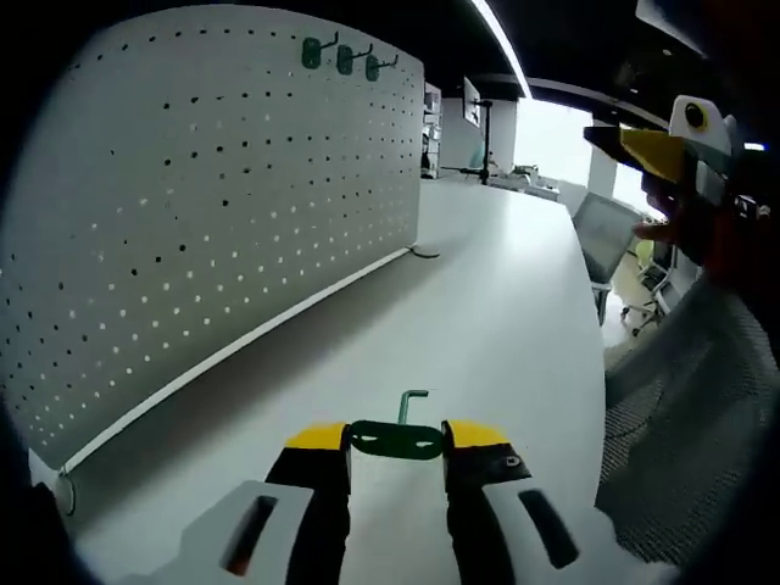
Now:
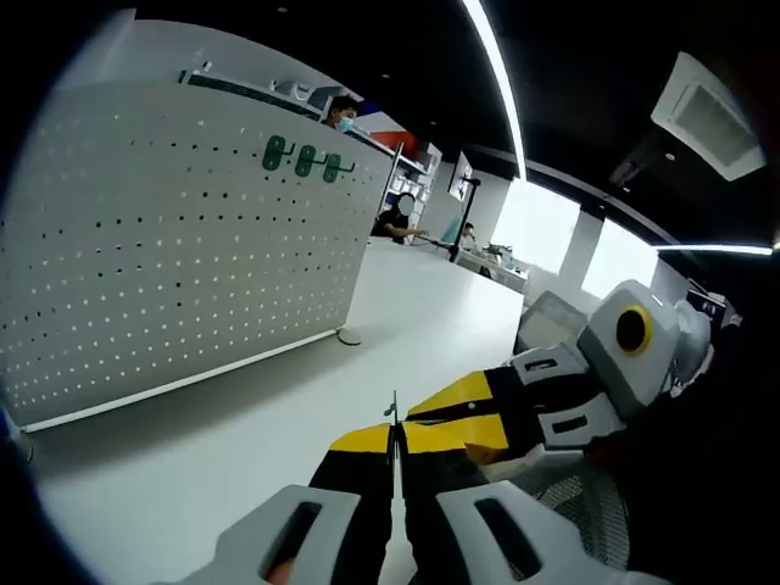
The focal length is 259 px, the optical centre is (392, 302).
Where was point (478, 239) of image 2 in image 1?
[501, 164]
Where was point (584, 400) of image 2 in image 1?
moved
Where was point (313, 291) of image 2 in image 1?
[381, 201]
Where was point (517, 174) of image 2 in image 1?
[521, 94]
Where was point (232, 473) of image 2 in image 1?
hidden
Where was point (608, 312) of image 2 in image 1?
moved
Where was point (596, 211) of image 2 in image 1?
[609, 117]
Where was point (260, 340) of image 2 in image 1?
[334, 265]
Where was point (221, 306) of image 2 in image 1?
[283, 225]
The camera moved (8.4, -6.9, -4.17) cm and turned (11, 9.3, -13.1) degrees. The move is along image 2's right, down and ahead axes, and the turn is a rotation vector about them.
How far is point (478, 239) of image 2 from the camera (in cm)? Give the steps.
Same point in image 1: (501, 164)
Lens distortion: too large to triangulate
Depth ≈ 525.1 cm
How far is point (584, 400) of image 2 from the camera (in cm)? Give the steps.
Same point in image 1: it moved, so can't triangulate
Depth ≈ 12.1 cm
